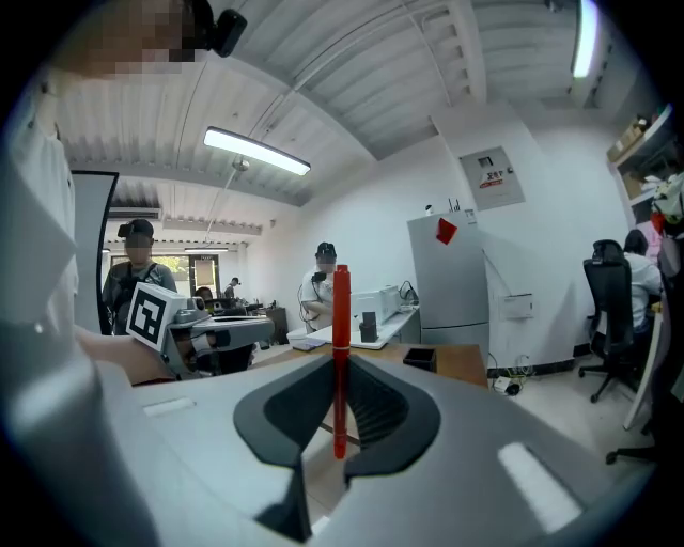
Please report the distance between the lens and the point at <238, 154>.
155.3 centimetres

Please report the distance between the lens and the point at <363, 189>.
210.7 centimetres

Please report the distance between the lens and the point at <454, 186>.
141.2 centimetres

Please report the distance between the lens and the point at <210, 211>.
256.1 centimetres

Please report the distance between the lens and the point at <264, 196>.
236.4 centimetres

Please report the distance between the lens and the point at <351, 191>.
223.5 centimetres

